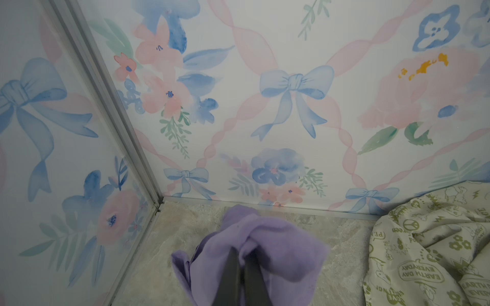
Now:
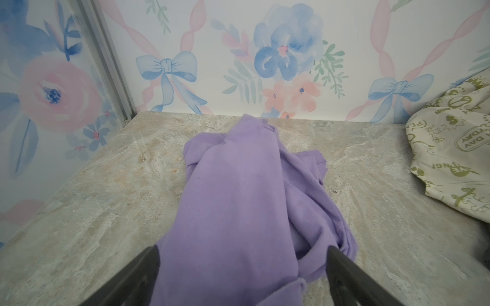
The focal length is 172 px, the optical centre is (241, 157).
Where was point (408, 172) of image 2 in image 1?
[360, 285]
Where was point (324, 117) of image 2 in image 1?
[310, 206]
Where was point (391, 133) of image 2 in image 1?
[360, 234]
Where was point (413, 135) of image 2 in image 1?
[372, 248]
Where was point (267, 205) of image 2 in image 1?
out of view
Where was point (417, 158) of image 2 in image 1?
[369, 273]
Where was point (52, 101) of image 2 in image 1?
[112, 224]
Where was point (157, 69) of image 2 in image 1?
[179, 175]
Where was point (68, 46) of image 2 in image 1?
[120, 180]
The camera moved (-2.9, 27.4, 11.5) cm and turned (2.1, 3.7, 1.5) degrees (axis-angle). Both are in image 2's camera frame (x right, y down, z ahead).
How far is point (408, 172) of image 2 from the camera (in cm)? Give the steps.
Same point in image 1: (360, 285)
Lens distortion: small, but non-square pixels can throw off triangulation
Depth by eye ~ 30.7 cm
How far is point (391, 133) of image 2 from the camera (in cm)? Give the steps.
Same point in image 1: (360, 234)
Lens distortion: small, but non-square pixels can throw off triangulation
Depth by eye ~ 40.3 cm
